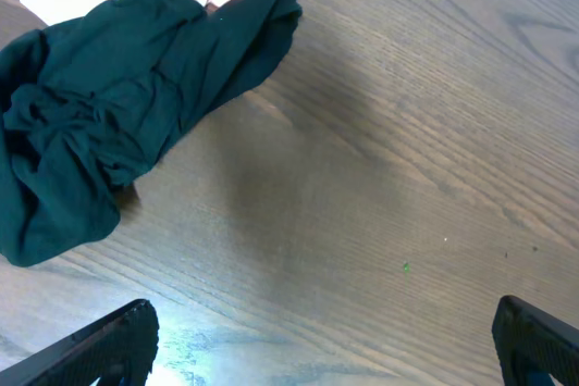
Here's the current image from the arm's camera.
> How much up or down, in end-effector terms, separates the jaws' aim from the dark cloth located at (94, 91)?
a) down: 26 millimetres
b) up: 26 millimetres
b)
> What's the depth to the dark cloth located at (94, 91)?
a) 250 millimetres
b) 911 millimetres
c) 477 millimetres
a)
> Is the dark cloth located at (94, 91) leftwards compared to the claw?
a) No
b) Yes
b)
